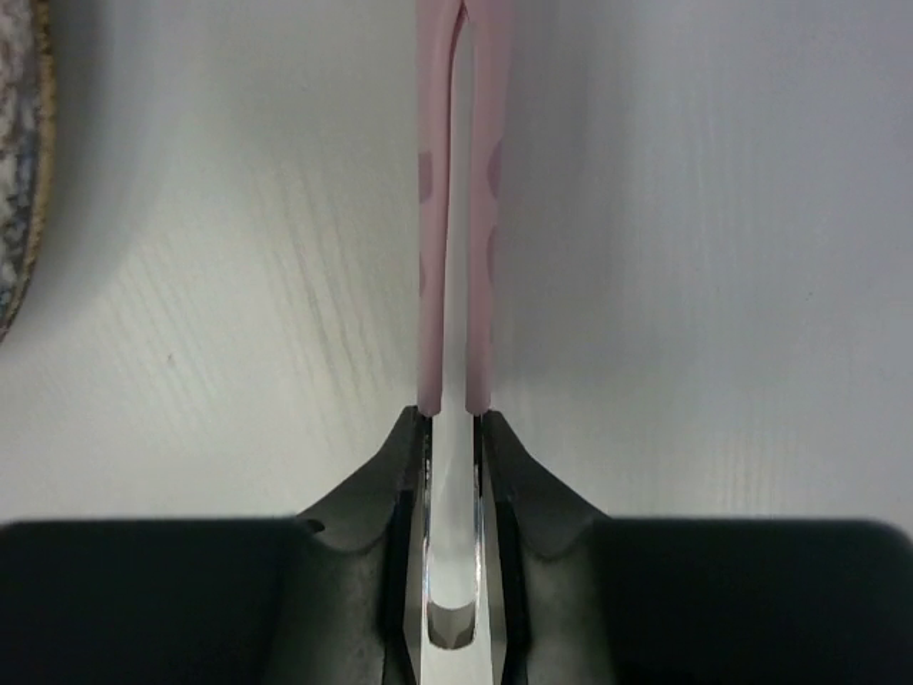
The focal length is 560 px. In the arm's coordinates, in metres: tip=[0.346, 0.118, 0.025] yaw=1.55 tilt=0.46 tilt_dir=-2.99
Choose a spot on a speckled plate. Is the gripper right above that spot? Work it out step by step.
Speckled plate: at (26, 74)
Where the gripper would land: (459, 399)
Offset right in the image ≈ -0.086 m
Offset up in the image ≈ 0.084 m
Image right, in the arm's axes = (cos(yaw), sin(yaw)) = (cos(1.55), sin(1.55)) = (0.021, 1.000)
Image up, in the arm's axes = (-sin(yaw), cos(yaw)) = (-1.000, 0.021)
Move = offset right · image right + offset up · image up = -0.086 · (0.021, 1.000) + 0.084 · (-1.000, 0.021) = (-0.086, -0.084) m
Goal = tip + move = (0.346, 0.118) + (-0.086, -0.084) = (0.260, 0.034) m
Distance to move = √((-0.086)² + (-0.084)²) = 0.120 m
Lined up (within 0.02 m)? 0.120 ≥ 0.02, so no
